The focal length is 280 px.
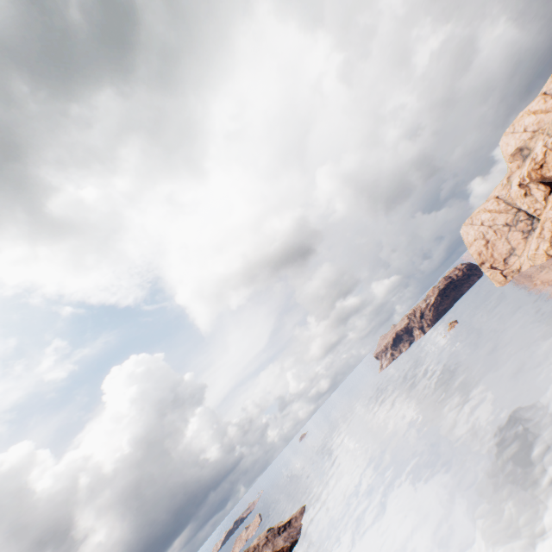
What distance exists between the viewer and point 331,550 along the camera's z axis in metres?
67.8

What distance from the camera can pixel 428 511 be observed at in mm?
49562

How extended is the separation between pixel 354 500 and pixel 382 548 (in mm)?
28882

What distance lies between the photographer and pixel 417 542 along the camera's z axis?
46031mm

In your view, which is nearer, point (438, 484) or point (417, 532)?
point (417, 532)

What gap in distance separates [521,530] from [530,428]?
16.8m

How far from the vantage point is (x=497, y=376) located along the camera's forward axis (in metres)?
64.5

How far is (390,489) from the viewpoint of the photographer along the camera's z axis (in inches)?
2613

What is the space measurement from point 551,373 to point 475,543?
31865mm

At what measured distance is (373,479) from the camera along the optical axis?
7831 centimetres

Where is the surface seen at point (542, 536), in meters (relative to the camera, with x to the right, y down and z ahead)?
(29.80, 29.03, 30.81)

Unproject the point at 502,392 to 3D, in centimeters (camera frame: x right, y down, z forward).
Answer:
(4750, 2452, 5791)

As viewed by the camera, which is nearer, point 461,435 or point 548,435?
point 548,435

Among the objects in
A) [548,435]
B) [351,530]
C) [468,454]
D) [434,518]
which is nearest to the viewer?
[548,435]

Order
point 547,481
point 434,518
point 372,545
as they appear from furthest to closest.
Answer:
point 372,545
point 434,518
point 547,481

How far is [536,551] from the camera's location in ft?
99.1

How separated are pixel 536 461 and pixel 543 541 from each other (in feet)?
37.1

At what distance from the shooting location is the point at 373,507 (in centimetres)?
6688

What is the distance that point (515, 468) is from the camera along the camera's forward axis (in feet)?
134

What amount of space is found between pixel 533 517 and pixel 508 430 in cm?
1760

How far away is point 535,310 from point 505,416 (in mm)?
38190

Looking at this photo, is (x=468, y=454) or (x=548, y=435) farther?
(x=468, y=454)

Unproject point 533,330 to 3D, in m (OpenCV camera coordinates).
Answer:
(61.92, 13.17, 66.38)
